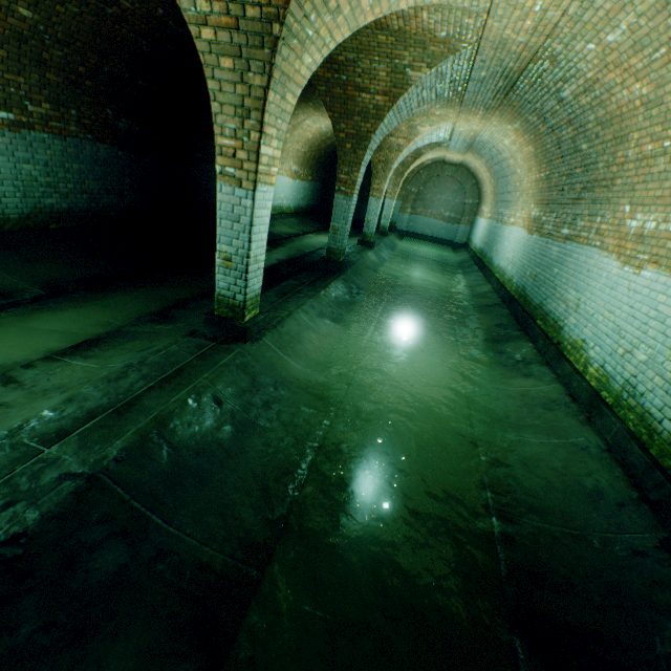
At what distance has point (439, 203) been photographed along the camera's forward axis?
2125cm

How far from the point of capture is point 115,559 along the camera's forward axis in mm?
2021

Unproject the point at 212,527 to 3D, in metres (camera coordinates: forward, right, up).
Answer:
(2.39, -0.88, -1.37)

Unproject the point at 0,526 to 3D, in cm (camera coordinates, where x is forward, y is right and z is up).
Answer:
(186, -185, -106)

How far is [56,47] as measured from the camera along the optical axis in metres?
5.54

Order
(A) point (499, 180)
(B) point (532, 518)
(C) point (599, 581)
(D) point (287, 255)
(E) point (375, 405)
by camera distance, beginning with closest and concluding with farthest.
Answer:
(C) point (599, 581)
(B) point (532, 518)
(E) point (375, 405)
(D) point (287, 255)
(A) point (499, 180)

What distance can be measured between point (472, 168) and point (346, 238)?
13183 mm

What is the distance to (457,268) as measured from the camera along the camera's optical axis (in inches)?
574

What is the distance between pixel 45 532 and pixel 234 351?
2.36 metres

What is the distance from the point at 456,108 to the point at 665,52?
5957 millimetres

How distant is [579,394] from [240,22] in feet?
18.7

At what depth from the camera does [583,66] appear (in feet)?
15.4

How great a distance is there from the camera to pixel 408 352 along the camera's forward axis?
20.1 ft

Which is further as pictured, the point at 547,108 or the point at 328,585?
the point at 547,108

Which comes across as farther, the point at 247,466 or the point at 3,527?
the point at 247,466

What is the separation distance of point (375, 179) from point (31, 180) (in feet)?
32.3

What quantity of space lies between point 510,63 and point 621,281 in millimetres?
3830

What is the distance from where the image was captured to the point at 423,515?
302 cm

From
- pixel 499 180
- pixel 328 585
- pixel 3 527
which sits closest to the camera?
pixel 3 527

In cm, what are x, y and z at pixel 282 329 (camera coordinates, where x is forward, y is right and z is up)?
(497, -78, 9)

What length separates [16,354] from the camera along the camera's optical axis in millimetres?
3977

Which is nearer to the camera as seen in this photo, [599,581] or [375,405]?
[599,581]

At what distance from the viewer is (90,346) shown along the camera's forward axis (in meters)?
4.18
